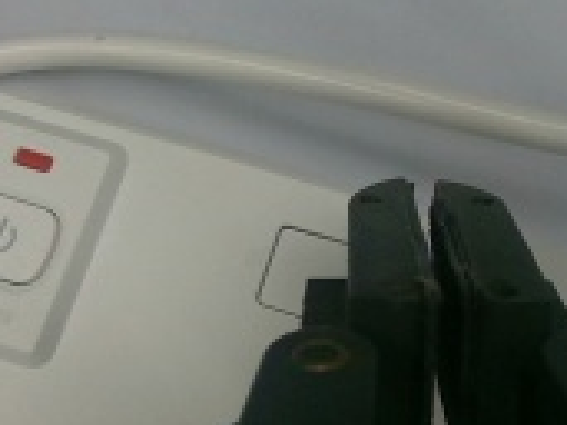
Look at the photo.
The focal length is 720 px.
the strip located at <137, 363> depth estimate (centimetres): 12
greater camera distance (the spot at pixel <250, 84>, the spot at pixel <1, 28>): spot at pixel <1, 28>
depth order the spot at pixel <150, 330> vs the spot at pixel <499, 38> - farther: spot at pixel <499, 38>
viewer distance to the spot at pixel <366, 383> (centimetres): 6
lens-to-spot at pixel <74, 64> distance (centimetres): 15
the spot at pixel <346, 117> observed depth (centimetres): 15
